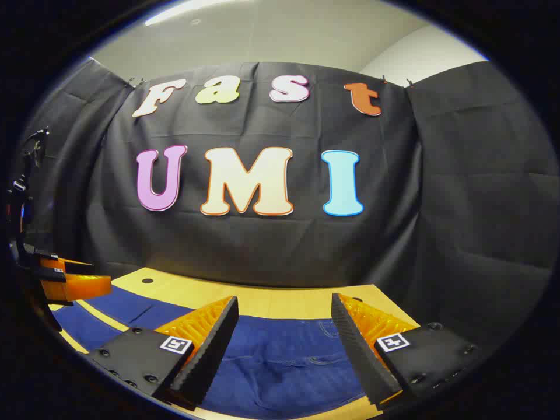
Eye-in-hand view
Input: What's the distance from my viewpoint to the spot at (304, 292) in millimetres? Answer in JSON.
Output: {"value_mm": 699}
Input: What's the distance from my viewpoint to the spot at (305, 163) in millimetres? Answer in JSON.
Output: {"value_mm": 760}
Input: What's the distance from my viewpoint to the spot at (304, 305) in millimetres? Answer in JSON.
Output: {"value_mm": 590}
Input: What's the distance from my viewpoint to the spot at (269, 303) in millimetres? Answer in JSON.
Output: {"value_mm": 603}
